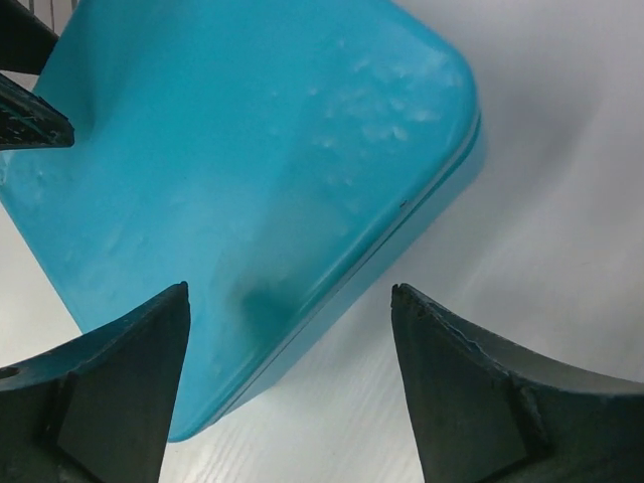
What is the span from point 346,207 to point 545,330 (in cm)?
10.4

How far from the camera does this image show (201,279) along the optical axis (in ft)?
0.553

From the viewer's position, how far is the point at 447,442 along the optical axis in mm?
98

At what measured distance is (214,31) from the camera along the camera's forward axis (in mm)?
169

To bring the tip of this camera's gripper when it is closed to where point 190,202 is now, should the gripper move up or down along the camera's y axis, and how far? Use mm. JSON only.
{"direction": "up", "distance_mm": 33}

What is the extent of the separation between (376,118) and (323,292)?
0.059 metres

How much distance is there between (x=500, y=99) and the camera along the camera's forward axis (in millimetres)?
187

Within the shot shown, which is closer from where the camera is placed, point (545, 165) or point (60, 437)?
point (60, 437)

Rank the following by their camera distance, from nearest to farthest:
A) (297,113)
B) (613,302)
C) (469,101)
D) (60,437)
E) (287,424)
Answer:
(60,437)
(469,101)
(297,113)
(613,302)
(287,424)

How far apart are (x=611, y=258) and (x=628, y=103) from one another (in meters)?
0.059

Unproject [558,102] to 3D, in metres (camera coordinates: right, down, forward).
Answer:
(0.094, -0.056, 0.180)

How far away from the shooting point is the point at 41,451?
6.0 cm

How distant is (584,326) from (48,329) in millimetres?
324

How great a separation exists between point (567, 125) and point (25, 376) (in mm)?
195

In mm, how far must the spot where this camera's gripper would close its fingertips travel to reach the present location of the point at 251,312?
19

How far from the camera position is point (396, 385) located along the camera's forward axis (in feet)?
0.676

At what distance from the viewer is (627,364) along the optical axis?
6.81 inches

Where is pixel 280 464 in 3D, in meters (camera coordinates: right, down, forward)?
(-0.023, 0.119, 0.230)

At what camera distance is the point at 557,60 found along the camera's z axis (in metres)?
0.179

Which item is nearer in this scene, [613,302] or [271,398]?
[613,302]

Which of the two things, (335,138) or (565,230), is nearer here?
(335,138)

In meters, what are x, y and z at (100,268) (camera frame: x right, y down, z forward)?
(-0.101, 0.012, 0.191)

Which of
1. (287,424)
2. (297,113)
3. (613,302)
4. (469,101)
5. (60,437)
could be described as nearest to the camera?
(60,437)

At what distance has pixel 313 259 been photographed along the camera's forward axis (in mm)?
148

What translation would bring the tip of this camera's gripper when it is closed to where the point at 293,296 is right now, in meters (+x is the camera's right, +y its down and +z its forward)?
(0.001, 0.002, 0.001)

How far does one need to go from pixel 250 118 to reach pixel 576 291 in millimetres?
145

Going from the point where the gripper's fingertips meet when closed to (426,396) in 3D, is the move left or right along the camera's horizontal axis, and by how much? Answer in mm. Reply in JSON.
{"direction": "right", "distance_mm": 38}
